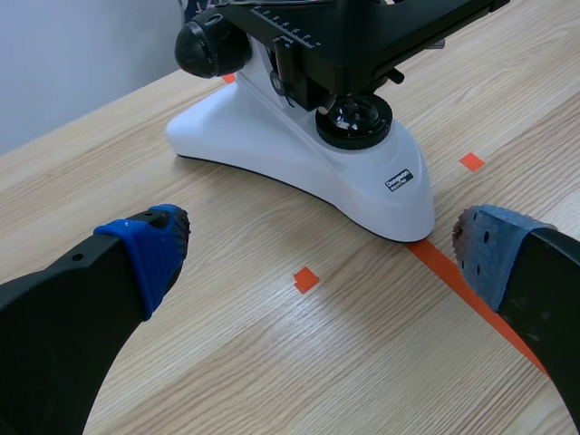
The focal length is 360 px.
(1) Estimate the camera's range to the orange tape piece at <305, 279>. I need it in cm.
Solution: 31.3 centimeters
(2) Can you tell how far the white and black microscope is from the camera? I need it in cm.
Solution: 32.6 centimeters
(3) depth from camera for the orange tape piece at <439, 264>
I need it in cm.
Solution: 30.7 centimeters
